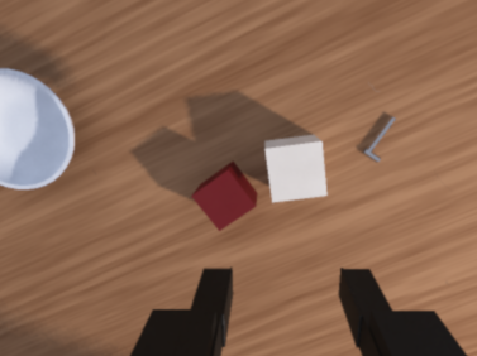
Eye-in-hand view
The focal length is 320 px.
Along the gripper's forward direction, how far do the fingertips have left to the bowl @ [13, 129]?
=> About 11.4 centimeters
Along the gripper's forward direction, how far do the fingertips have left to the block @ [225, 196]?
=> About 8.2 centimeters
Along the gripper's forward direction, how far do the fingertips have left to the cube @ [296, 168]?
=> About 7.8 centimeters
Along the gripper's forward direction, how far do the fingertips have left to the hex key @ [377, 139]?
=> About 11.2 centimeters
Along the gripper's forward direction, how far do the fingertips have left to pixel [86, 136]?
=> About 11.7 centimeters
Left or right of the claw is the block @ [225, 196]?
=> Left
